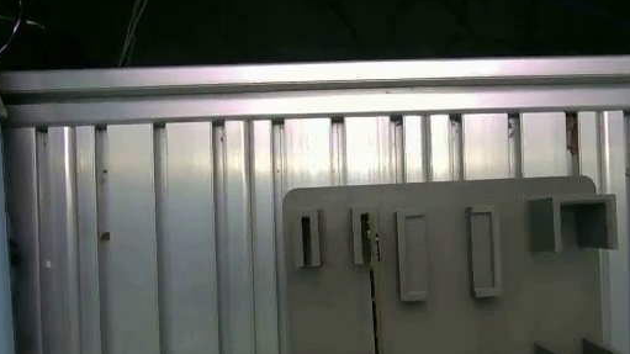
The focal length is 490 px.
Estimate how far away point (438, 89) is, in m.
0.33
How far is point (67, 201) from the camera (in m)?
0.33
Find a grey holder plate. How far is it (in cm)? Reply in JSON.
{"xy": [488, 316], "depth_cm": 32.1}
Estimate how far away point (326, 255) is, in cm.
32.0
